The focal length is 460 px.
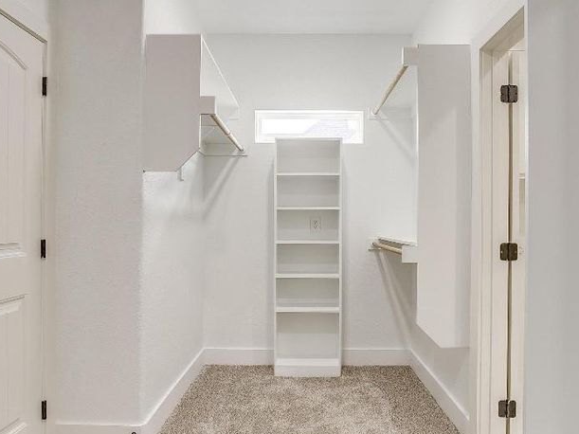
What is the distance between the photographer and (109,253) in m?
2.31

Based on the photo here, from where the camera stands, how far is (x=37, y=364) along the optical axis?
2200 millimetres

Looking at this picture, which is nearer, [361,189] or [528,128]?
[528,128]

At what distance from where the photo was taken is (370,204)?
377 cm

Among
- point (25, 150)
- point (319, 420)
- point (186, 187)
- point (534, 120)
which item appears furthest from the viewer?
point (186, 187)

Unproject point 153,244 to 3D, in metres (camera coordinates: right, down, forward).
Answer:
(-0.74, 0.15, 2.53)

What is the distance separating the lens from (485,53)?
7.29ft

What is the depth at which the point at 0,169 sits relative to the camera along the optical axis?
75.7 inches

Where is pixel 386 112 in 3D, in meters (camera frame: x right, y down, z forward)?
(0.78, -0.84, 3.64)

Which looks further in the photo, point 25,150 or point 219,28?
point 219,28

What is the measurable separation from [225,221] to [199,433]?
178 cm

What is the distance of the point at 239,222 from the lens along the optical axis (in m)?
3.83

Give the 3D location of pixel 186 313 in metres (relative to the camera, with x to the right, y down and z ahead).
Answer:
(-0.72, 0.68, 3.23)

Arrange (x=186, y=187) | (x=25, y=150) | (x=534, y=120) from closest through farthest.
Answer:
1. (x=534, y=120)
2. (x=25, y=150)
3. (x=186, y=187)

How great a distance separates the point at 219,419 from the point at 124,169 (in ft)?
4.95

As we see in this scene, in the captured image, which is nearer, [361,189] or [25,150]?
[25,150]

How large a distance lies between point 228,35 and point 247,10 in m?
0.45

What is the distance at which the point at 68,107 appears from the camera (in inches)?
91.6

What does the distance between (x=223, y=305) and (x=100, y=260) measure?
166 centimetres

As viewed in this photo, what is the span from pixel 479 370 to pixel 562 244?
1.58 meters

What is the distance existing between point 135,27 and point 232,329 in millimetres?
2423

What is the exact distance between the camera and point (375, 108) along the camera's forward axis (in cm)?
349

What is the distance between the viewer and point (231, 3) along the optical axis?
3318 millimetres
